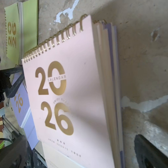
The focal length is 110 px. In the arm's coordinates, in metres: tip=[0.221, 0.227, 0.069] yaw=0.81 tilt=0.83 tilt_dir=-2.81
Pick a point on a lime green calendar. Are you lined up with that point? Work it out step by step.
Lime green calendar: at (12, 31)
Where the gripper would land if lowered straight down: (92, 133)
Gap right in the image: about -0.324 m
Gap up in the image: about 0.156 m
Image right, in the arm's axes = (cos(yaw), sin(yaw)) = (cos(0.81), sin(0.81)) = (0.689, 0.724)
Image up, in the arm's axes = (-sin(yaw), cos(yaw)) = (-0.724, 0.689)
Move = gap right * image right + gap up * image up = -0.324 * (0.689, 0.724) + 0.156 * (-0.724, 0.689) = (-0.336, -0.127) m
Target = tip + move = (0.221, 0.227) + (-0.336, -0.127) = (-0.115, 0.100) m
Distance to move = sqrt((-0.336)^2 + (-0.127)^2) = 0.359 m
Lined up (within 0.02 m)? 0.359 >= 0.02, so no
